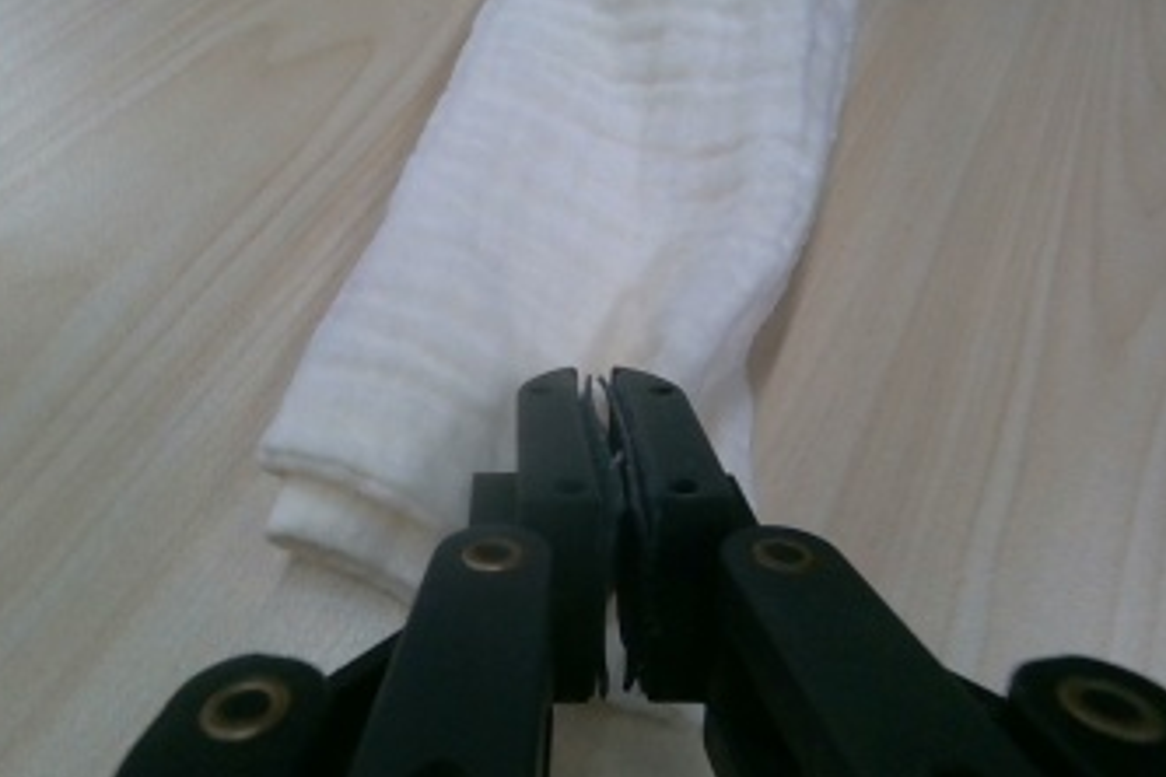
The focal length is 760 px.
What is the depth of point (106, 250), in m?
0.139
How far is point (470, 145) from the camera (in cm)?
14.6
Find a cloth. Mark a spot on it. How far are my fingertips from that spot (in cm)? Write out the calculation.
Where the fingertips would meet: at (586, 435), depth ≈ 11.4 cm
Cloth: at (590, 236), depth ≈ 13.7 cm
Ahead = object depth − fingertip depth = 13.7 − 11.4 = 2.3 cm
Right of the fingertips ≈ 0.3 cm
Down from the fingertips ≈ -3.4 cm
Distance = √(ahead² + right² + down²) = √(2.3² + 0.3² + (-3.4)²) = 4.1 cm
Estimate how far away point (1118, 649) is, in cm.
12.1
